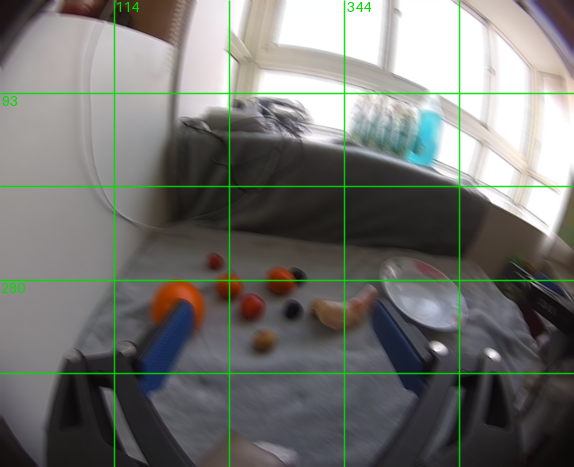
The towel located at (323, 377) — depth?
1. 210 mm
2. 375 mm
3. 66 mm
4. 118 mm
1. 210 mm
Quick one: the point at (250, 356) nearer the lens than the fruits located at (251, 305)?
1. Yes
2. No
1. Yes
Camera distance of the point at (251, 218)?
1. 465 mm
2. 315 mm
1. 465 mm
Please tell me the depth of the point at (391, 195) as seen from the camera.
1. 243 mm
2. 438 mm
2. 438 mm
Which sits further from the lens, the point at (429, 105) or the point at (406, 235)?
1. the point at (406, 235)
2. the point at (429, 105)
2. the point at (429, 105)
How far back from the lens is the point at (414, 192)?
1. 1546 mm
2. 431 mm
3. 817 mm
2. 431 mm
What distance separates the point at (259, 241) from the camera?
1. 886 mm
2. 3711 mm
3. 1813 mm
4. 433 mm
4. 433 mm
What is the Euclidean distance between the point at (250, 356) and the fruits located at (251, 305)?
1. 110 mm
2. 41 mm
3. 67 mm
3. 67 mm
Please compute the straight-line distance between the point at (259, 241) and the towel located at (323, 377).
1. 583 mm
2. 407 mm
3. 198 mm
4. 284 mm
4. 284 mm
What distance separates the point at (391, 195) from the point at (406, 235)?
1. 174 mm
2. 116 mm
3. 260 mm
2. 116 mm
